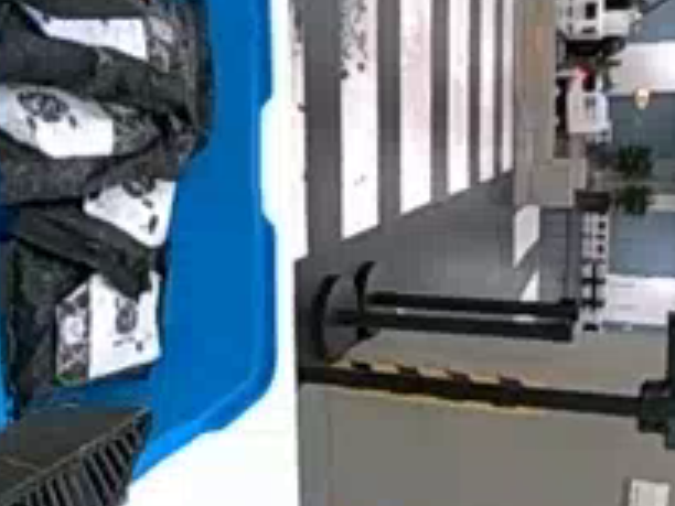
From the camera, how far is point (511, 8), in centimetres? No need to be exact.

approx. 593 centimetres

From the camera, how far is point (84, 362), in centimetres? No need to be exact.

approx. 39 centimetres

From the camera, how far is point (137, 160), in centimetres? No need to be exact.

approx. 39 centimetres

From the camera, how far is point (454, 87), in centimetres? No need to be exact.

approx. 429 centimetres

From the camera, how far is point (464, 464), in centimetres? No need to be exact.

approx. 261 centimetres

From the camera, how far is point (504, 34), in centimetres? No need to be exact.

approx. 579 centimetres

